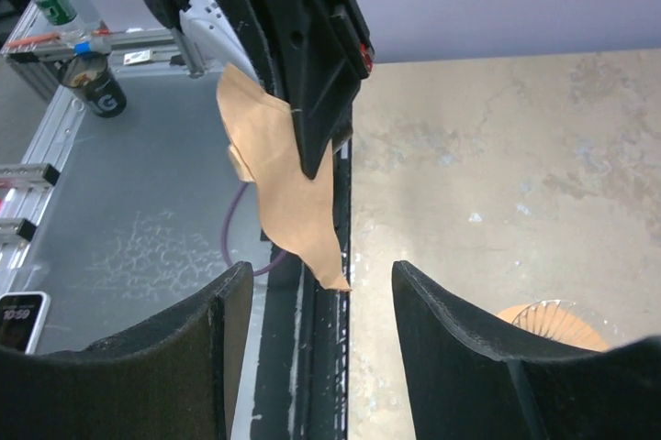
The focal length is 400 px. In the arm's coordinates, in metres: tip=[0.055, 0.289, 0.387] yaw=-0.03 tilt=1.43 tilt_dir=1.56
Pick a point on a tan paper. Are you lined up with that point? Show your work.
Tan paper: pixel (295, 197)
Going straight down, the gripper lands at: (360, 399)
Error right in the picture ≈ -0.023 m
Error up in the picture ≈ 0.071 m
Picture right, in the arm's axes = (cos(yaw), sin(yaw)) = (cos(-0.03), sin(-0.03)) = (1.000, -0.030)
Picture up, in the arm's axes = (-sin(yaw), cos(yaw)) = (0.030, 1.000)
Move = error right × picture right + error up × picture up = -0.023 × (1.000, -0.030) + 0.071 × (0.030, 1.000) = (-0.021, 0.072) m
Target = tip + move = (0.055, 0.289) + (-0.021, 0.072) = (0.034, 0.361) m
Distance to move = √((-0.021)² + 0.072²) = 0.075 m
Lined up (within 0.02 m)? 0.075 ≥ 0.02, so no
